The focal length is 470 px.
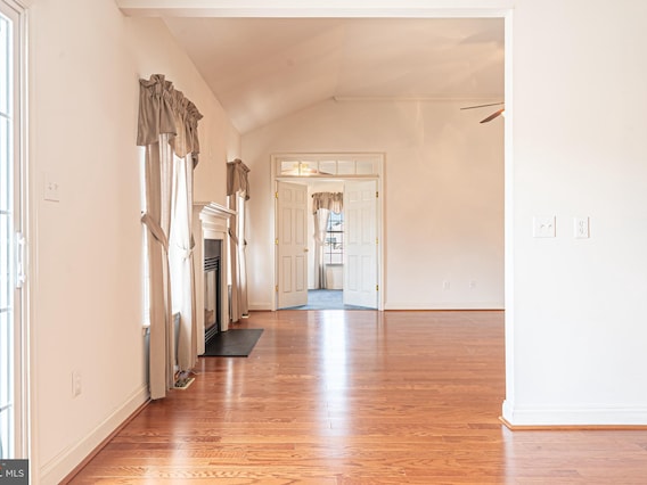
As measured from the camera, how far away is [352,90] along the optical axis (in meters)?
6.84

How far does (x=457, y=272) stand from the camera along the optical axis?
7.26 m

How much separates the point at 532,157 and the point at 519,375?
1.27m

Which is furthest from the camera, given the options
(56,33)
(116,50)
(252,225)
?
(252,225)

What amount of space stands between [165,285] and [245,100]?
130 inches

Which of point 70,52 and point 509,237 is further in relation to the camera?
point 509,237

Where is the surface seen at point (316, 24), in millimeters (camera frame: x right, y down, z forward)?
(-70, -2018, 4343)

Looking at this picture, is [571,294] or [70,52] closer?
[70,52]

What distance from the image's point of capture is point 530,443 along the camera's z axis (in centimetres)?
252

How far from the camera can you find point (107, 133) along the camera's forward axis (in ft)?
8.43

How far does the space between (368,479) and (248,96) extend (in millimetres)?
4707

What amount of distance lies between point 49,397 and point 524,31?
311cm

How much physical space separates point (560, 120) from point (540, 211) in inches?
21.6

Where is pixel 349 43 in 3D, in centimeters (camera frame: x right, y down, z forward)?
(28, -216, 512)

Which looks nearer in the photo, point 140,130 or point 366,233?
point 140,130

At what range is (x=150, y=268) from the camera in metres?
3.06

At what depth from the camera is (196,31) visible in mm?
3766

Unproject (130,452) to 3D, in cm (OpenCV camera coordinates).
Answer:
(-98, 106, 235)

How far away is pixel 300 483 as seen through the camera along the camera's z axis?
6.80 ft

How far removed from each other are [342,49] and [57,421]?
4.56m

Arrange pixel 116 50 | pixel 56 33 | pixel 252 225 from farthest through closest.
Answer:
pixel 252 225, pixel 116 50, pixel 56 33

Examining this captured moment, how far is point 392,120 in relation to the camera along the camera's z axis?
7.26 meters

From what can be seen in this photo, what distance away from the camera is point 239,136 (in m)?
7.06
